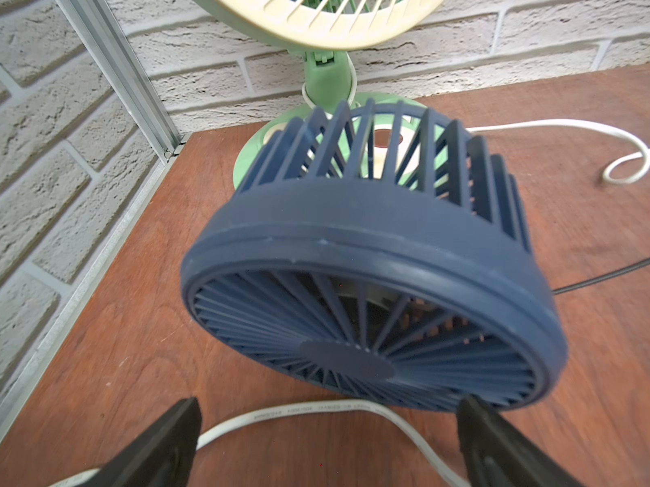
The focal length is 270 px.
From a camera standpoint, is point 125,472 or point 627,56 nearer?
point 125,472

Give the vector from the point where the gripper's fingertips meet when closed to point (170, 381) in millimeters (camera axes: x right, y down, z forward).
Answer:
(-103, 33, 85)

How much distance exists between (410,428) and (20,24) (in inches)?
17.36

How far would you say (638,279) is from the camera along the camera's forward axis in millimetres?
165

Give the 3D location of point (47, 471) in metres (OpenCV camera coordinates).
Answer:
(-0.160, 0.123, 0.159)

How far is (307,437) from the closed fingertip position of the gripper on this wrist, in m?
0.068

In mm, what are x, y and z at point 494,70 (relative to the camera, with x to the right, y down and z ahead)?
(225, -215, 357)

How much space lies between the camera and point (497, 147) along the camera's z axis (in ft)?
0.868

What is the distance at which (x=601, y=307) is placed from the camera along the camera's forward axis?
0.519ft

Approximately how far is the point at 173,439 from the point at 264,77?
397mm

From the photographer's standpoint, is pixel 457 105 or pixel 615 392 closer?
pixel 615 392

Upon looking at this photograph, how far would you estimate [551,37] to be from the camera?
0.336 m

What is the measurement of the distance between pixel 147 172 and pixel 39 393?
0.894 ft

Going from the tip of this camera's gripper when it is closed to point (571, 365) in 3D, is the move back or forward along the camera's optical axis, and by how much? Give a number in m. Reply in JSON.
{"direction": "forward", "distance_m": 0.048}

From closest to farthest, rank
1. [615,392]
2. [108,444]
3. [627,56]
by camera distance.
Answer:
[615,392] < [108,444] < [627,56]

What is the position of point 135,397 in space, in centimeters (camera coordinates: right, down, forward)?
(-12.2, 9.3, 17.7)

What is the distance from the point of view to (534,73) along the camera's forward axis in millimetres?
357

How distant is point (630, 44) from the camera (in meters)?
0.335

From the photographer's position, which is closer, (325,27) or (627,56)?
(325,27)

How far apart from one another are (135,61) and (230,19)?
0.324 meters

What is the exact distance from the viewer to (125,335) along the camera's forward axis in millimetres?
211

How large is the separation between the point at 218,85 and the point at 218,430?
390 mm

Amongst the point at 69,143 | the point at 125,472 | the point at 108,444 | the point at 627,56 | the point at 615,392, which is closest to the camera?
the point at 125,472

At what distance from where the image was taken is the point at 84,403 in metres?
0.182

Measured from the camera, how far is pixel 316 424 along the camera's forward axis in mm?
146

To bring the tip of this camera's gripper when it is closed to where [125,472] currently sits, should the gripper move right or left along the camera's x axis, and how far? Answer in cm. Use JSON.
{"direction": "left", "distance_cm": 4.8}

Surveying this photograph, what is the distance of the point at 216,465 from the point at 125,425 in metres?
0.068
